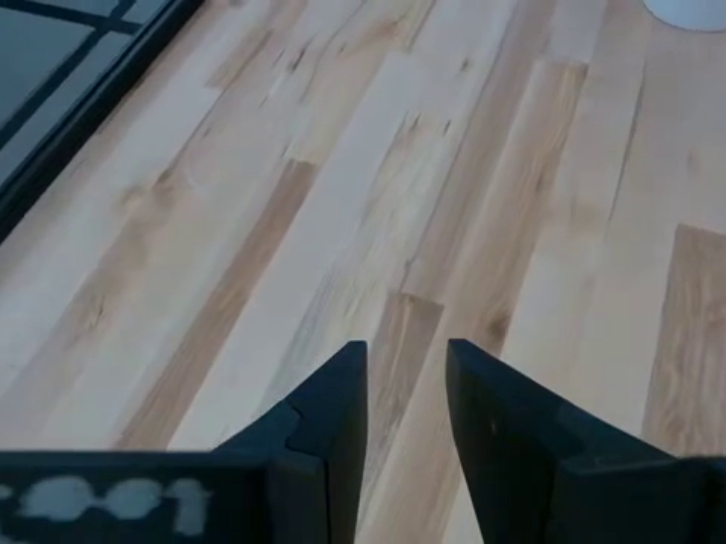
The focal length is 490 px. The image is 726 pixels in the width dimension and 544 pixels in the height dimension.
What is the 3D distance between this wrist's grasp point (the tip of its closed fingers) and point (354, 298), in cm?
23.3

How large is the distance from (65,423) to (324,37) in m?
0.400

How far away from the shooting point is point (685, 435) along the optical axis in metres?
0.275

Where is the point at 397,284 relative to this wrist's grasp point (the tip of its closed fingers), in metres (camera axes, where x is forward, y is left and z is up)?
(0.233, -0.013, 0.011)

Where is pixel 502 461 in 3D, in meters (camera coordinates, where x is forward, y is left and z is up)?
(0.075, -0.022, -0.029)

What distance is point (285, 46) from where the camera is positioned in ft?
1.580

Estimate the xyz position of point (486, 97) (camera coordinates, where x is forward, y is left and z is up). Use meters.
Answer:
(0.418, -0.105, 0.149)

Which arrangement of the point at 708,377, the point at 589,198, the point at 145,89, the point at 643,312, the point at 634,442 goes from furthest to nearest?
1. the point at 145,89
2. the point at 589,198
3. the point at 643,312
4. the point at 708,377
5. the point at 634,442

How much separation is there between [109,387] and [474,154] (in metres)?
0.317

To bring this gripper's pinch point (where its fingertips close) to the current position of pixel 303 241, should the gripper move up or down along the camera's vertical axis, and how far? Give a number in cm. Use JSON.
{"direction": "up", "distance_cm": 4.3}

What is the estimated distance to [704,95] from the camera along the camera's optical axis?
0.391 metres

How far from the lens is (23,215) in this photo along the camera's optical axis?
1.353 feet

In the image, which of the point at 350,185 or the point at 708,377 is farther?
the point at 350,185

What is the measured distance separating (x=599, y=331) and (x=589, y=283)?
35 millimetres

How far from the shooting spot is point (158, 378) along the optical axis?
330 mm

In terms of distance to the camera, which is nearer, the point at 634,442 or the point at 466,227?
the point at 634,442

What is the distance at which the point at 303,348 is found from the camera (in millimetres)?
328

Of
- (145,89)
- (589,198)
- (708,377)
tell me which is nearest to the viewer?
(708,377)

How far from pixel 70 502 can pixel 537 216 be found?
0.358 metres

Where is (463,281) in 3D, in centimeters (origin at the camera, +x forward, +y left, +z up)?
(33.8, -6.9, -0.7)

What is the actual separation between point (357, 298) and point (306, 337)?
0.044 metres

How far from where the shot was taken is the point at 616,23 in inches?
17.44

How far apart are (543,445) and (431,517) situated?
23.8cm

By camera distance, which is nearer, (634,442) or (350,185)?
(634,442)

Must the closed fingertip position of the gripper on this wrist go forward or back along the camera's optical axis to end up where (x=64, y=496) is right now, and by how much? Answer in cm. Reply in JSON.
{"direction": "back", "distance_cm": 7.4}

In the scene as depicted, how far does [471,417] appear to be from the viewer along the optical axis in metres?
0.088

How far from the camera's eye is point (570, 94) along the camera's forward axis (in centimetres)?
40.8
